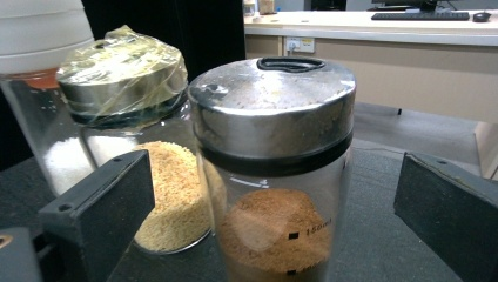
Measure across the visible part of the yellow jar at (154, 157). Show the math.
Physical size: about 12.3 cm
Edges: (107, 35), (189, 247)
Size in the image = sqrt((189 - 107)^2 + (247 - 35)^2) = 227 px
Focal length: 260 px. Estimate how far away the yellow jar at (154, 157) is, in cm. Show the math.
Distance from the camera = focal length * physical size / size in the image = 260 * 12.3 / 227 = 14.1 cm
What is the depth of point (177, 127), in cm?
12.1
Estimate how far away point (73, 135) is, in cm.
15.9
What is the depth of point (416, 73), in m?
1.25
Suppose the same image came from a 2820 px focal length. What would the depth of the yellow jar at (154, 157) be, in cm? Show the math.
Distance from the camera = focal length * physical size / size in the image = 2820 * 12.3 / 227 = 152.8 cm
